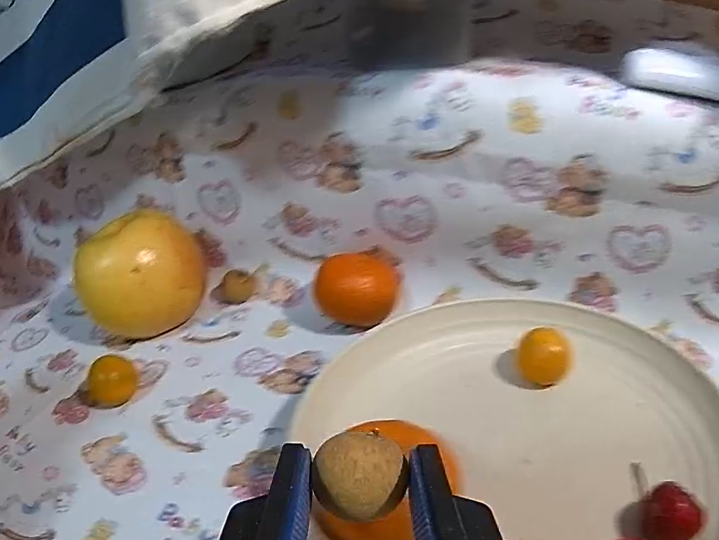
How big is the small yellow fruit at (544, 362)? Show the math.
Physical span ≈ 3.0 cm
Endpoints: (544, 327), (544, 389)
Span in pixels = 389 − 327 = 62 px
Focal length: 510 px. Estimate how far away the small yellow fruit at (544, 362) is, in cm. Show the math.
Depth = focal length × physical span / span in pixels = 510 × 3.0 / 62 = 24.7 cm
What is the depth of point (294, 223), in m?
0.316
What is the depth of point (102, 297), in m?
0.281
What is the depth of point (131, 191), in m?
0.350
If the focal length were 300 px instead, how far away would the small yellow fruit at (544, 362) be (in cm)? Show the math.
Depth = focal length × physical span / span in pixels = 300 × 3.0 / 62 = 14.5 cm
